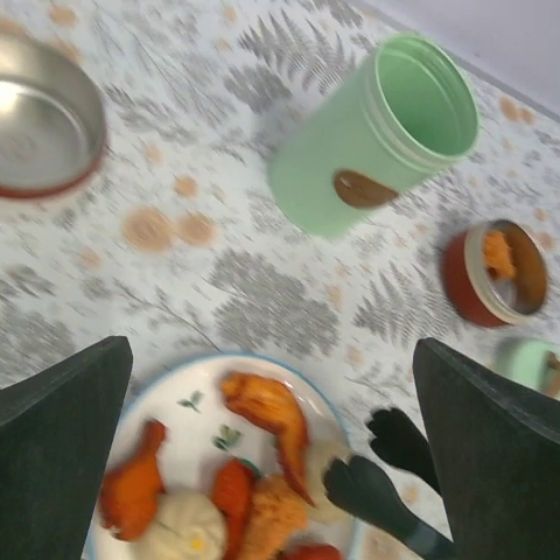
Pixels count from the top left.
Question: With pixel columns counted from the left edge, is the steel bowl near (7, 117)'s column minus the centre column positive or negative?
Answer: negative

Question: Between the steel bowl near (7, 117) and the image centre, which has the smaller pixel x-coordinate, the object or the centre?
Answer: the object

